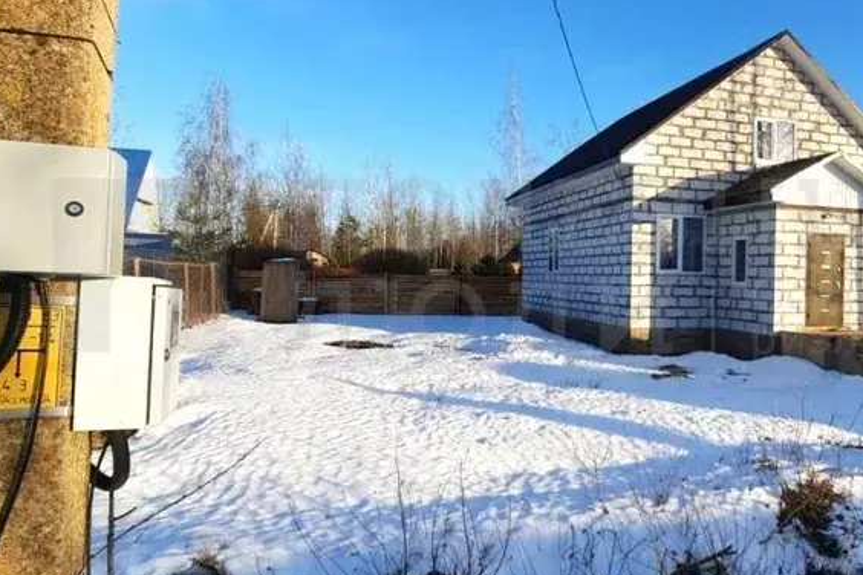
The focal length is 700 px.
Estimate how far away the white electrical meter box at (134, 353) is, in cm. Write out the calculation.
Endpoints: (127, 275), (127, 431)
Physical size ≈ 38.1 cm
Apparent size = 431 − 275 = 156 px
Distance from the camera = focal length × physical size / apparent size = 700 × 38.1 / 156 = 171.0 cm
